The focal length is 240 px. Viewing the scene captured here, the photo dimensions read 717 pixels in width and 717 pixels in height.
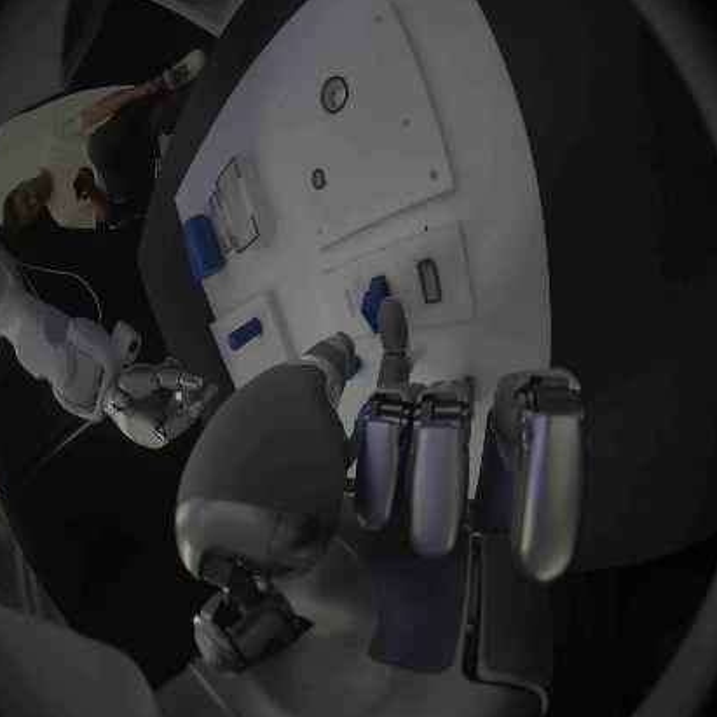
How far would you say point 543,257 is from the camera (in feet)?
0.378

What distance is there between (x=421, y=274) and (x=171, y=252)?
451 mm

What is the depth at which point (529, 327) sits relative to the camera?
13.5 cm

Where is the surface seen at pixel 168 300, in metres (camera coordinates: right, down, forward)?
(-0.440, -0.109, 0.439)

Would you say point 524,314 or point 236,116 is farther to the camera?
point 236,116

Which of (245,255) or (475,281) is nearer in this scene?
(475,281)

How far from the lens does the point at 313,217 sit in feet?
0.568

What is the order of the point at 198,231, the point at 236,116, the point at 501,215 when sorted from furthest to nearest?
the point at 198,231
the point at 236,116
the point at 501,215

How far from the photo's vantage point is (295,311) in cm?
23.4

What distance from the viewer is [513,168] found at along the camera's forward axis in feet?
0.343

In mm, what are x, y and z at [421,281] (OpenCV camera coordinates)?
(42, -41, 153)

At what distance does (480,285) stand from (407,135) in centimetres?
8.9

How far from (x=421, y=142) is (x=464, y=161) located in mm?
28

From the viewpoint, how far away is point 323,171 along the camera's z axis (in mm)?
153

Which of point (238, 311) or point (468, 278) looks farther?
point (238, 311)

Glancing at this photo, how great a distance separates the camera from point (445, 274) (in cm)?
14.4

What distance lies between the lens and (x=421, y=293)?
0.158 meters

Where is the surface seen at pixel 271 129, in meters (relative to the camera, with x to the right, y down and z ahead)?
(-0.074, -0.160, 0.162)

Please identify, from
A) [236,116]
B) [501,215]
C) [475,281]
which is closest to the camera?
[501,215]

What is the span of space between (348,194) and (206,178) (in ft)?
0.672

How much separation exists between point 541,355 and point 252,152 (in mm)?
277

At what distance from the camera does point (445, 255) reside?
13.9cm

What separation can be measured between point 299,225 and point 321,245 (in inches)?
1.28
